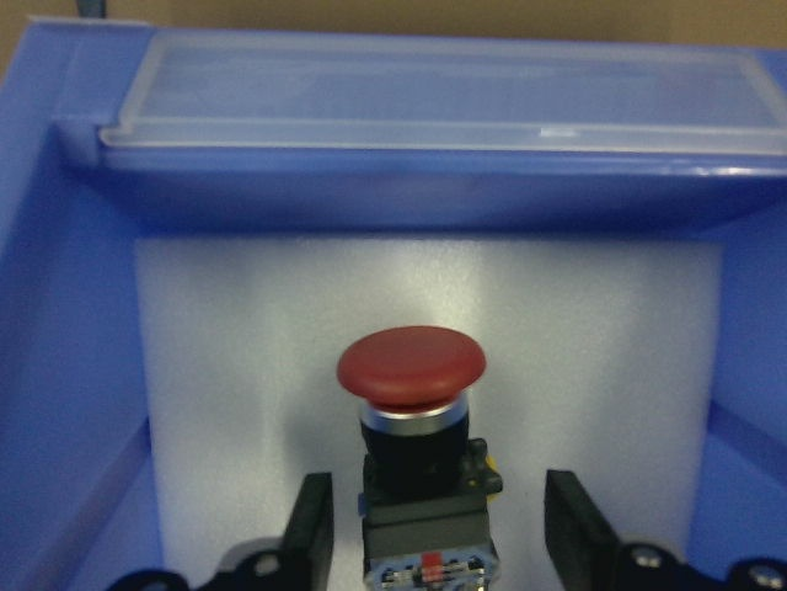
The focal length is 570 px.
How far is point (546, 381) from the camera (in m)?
0.180
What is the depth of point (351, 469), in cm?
18.0
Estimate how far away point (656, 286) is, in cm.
17.6
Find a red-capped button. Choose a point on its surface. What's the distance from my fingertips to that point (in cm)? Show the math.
Where the fingertips would meet: pixel (438, 501), depth: about 16.0 cm
Red-capped button: pixel (408, 368), depth: about 14.4 cm
Ahead = object depth - fingertip depth = 14.4 - 16.0 = -1.6 cm
Right of the fingertips: about -0.9 cm
Down from the fingertips: about -3.9 cm
Total distance = sqrt(ahead^2 + right^2 + down^2) = sqrt((-1.6)^2 + (-0.9)^2 + (-3.9)^2) = 4.3 cm
